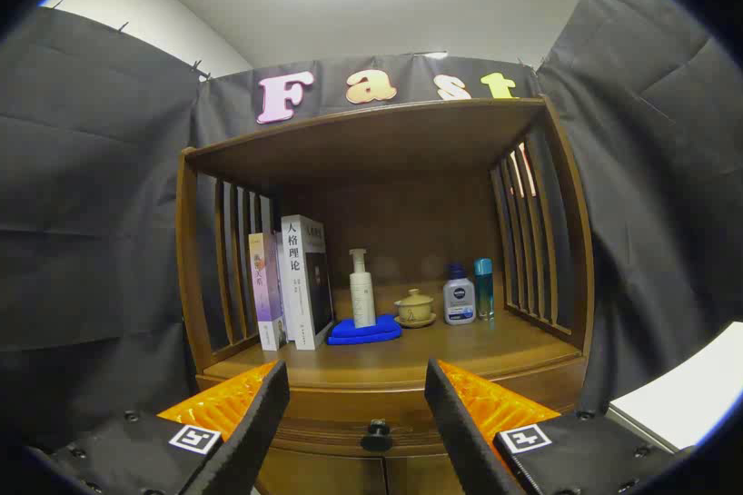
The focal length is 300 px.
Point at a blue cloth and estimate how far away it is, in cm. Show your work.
Location: (381, 331)
Edge pixels: (330, 334), (399, 326)
Apparent size = sqrt((399 - 330)^2 + (334 - 326)^2) = 69 px
Physical size ≈ 12.7 cm
Depth = focal length * physical size / apparent size = 300 * 12.7 / 69 = 55.2 cm
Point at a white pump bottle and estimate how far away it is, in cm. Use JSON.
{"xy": [358, 279], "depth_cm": 58.4}
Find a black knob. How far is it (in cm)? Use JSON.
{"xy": [378, 442], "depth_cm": 29.0}
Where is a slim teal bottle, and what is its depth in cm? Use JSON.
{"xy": [483, 265], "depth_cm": 55.2}
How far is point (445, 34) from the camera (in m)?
1.85
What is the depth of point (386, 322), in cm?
54.7
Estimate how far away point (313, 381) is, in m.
0.35
